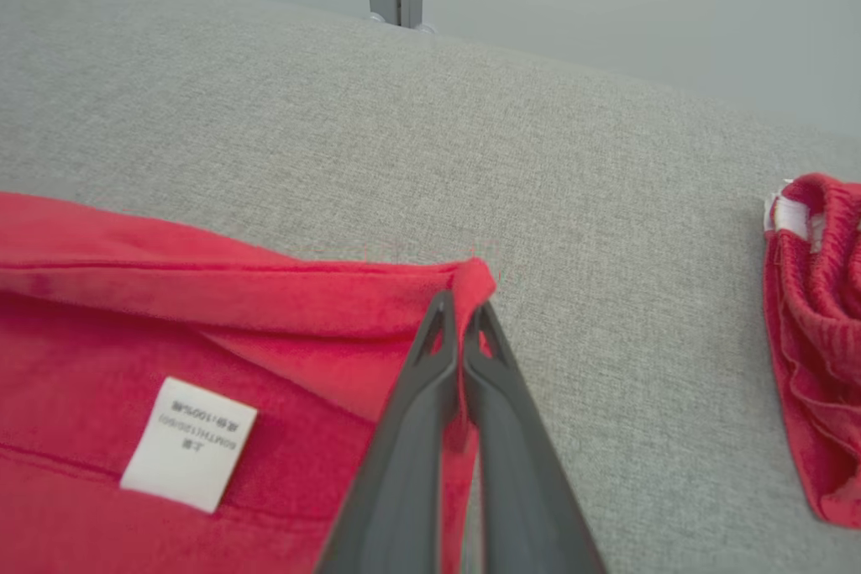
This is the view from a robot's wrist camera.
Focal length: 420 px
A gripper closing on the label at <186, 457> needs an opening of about 2.6 cm.
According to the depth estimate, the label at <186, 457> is 11.2 cm from the camera.
